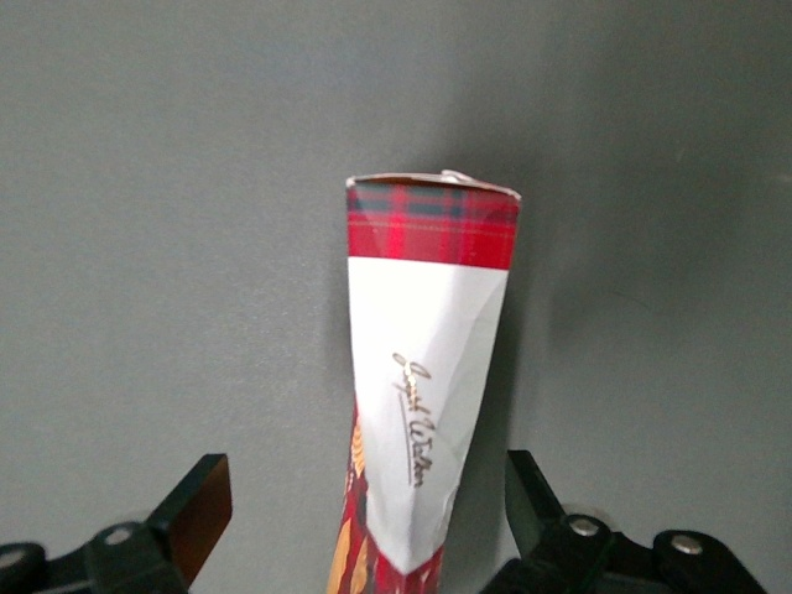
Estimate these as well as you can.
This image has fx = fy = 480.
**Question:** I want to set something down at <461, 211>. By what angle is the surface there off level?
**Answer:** 14 degrees.

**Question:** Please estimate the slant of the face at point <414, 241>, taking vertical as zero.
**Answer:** 81 degrees.

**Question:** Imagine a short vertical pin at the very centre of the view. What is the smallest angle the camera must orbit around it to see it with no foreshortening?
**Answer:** 80 degrees.

